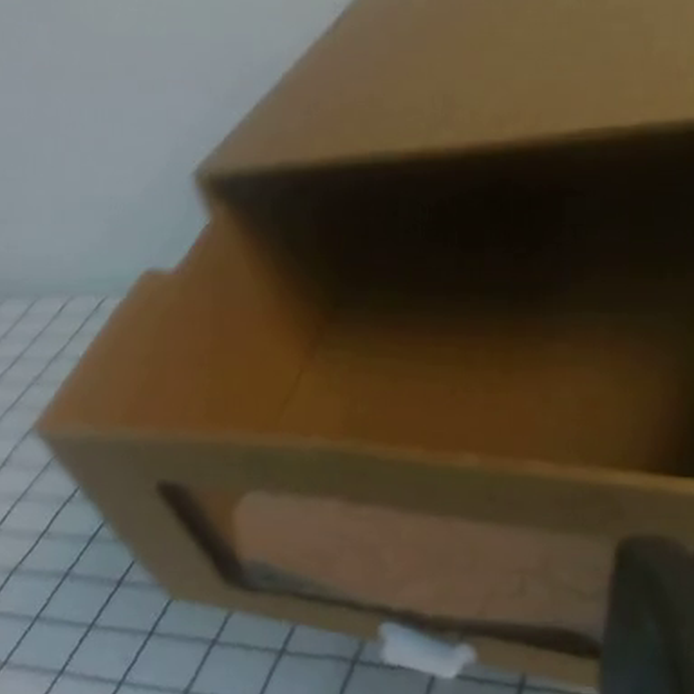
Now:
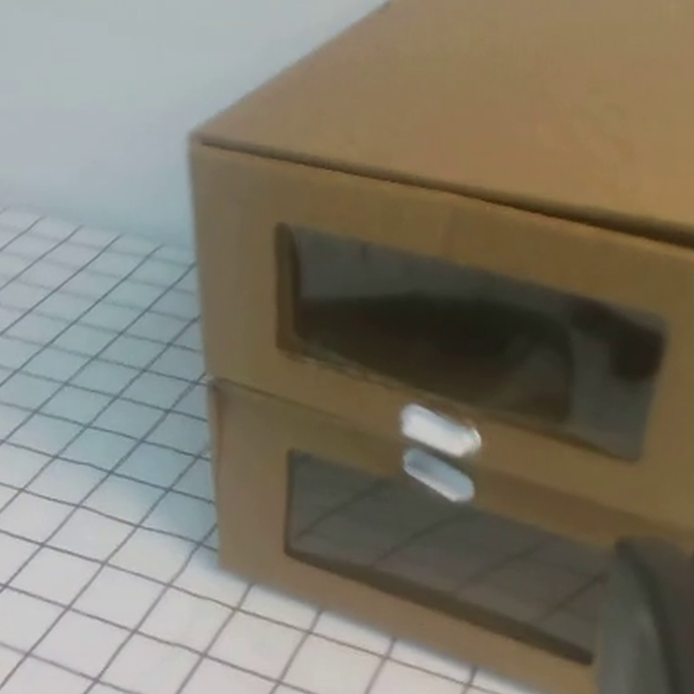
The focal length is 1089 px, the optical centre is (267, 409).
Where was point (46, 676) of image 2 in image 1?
out of view
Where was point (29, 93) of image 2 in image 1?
[66, 181]
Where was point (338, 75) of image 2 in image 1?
[333, 72]
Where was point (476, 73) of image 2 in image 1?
[465, 32]
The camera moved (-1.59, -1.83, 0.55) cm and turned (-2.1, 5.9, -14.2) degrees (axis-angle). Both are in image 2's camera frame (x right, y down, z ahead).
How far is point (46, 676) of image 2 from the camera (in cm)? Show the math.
Match in image 1: out of view, so can't triangulate
Depth ~ 62.1 cm
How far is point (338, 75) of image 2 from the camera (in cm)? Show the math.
Match in image 1: (333, 72)
Lens distortion: small
Corrected for the turn = (333, 72) rotated by (2.1, -5.9, 14.2) degrees = (308, 43)
Shift in y = 43 - 75 = -32 px
Pixels from centre = 43 - 409 = -366 px
Depth = (focal length * move down - pixels from centre * move ahead) / shift = (1089 * (-1.83) - (-366) * 0.55) / (-32) = (-1992.87 - (-201.3)) / (-32) = -1791.57 / (-32) = 56.0 cm
